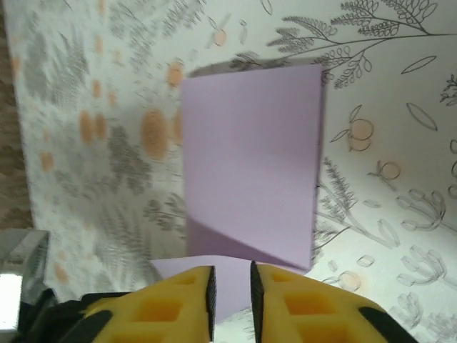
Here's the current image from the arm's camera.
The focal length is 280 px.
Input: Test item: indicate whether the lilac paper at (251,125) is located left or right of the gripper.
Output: Right
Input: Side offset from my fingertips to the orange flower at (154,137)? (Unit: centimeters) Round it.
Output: Left by 6 centimeters
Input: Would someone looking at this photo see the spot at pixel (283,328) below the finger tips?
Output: Yes
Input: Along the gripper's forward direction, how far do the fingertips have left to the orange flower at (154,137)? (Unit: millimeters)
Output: About 148 millimeters
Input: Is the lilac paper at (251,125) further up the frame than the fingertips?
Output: Yes
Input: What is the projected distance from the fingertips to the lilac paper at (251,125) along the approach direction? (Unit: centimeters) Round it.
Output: About 8 centimeters
